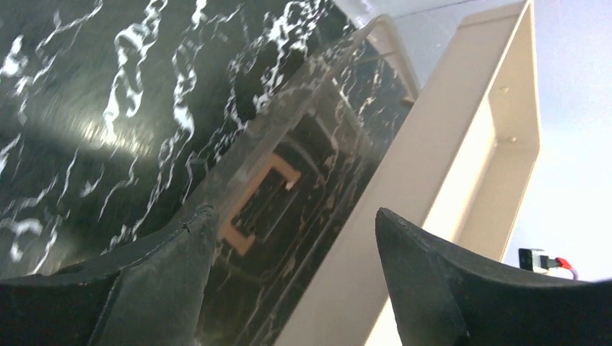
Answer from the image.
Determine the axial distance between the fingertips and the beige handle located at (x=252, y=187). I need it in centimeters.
14.4 centimeters.
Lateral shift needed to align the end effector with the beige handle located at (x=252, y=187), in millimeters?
Left: 55 millimeters.
